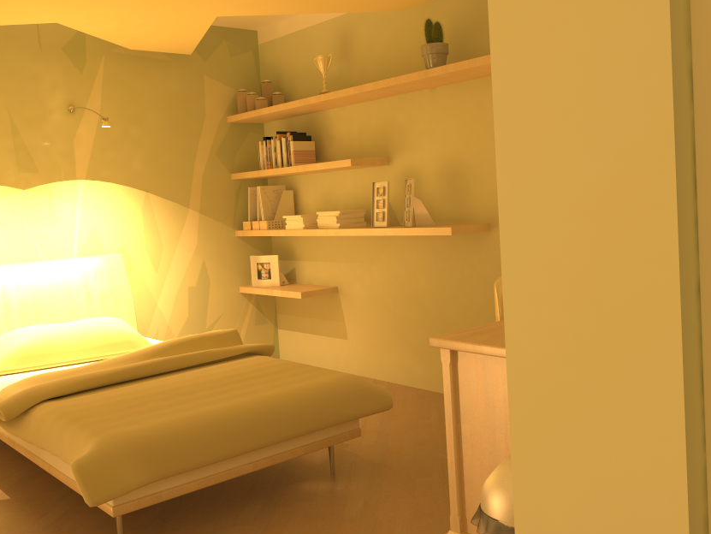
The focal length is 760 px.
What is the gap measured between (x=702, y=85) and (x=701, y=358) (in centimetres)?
42

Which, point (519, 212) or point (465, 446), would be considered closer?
point (519, 212)

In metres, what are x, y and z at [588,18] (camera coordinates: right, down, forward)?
(0.37, -0.40, 1.19)

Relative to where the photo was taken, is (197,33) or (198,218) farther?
(198,218)

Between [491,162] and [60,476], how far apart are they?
247cm

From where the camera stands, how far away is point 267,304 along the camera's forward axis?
5578mm

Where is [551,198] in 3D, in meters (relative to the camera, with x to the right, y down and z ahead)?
(0.33, -0.12, 1.28)

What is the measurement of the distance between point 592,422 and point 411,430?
2519 millimetres

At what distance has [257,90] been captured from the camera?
17.9 ft

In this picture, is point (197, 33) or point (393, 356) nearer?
point (197, 33)

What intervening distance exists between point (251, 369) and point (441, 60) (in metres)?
1.83

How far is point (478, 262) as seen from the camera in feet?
13.3

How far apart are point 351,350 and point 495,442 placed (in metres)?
2.87

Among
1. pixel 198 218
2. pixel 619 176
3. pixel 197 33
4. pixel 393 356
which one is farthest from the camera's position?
pixel 198 218

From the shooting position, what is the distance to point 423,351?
4467 millimetres

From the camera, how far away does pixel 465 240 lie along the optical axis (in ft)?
13.5

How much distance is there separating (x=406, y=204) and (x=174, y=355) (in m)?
1.47

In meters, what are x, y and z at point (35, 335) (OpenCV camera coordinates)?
(-1.66, 0.35, 4.00)

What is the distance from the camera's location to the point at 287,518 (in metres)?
2.81

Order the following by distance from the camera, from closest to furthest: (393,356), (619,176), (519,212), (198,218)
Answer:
(619,176) → (519,212) → (393,356) → (198,218)

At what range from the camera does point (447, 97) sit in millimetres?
4109

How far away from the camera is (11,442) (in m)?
3.31

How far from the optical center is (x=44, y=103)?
4.54 meters
